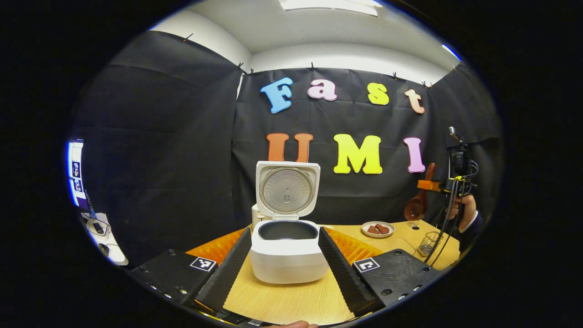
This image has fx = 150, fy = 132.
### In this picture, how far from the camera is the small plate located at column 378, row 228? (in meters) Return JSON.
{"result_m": 0.642}

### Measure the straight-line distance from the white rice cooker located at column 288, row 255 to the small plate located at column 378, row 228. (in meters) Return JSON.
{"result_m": 0.656}

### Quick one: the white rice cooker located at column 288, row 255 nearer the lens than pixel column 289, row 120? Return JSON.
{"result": true}

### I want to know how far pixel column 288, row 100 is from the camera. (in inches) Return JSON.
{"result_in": 39.7}

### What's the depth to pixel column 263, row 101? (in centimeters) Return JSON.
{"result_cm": 103.9}

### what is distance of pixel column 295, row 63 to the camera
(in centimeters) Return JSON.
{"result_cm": 100.5}

